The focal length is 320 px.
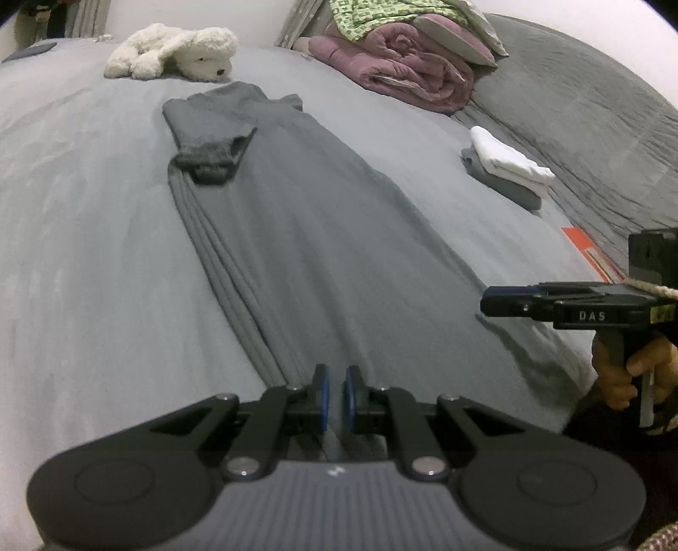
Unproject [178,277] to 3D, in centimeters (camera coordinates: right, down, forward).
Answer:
(-9.3, -1.3, 17.1)

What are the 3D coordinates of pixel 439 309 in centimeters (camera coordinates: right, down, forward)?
(8.0, 0.8, 23.8)

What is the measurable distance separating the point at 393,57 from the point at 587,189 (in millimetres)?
787

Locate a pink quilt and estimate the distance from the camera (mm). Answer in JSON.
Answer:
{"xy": [407, 72], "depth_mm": 907}

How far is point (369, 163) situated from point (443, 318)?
25.8 centimetres

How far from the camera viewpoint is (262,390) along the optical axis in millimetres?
147

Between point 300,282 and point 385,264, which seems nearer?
point 300,282

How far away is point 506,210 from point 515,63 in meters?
0.967

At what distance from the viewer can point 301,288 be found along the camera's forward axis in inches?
7.84

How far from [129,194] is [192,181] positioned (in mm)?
54

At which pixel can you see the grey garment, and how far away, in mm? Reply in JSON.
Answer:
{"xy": [314, 237], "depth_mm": 236}

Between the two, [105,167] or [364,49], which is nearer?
[105,167]

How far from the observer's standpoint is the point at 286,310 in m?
0.183

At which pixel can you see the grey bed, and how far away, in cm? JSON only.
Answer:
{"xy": [85, 263], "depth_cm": 14.9}

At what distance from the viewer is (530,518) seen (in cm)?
3.8

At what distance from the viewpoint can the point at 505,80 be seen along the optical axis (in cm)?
91.0

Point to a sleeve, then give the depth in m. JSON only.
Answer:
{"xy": [212, 146], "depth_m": 0.238}

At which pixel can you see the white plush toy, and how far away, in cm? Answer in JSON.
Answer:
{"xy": [174, 51], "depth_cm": 38.8}

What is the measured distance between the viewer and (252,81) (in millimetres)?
547

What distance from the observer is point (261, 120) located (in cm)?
35.4

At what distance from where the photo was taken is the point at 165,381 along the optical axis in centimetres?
13.0

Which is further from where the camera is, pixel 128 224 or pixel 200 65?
pixel 200 65
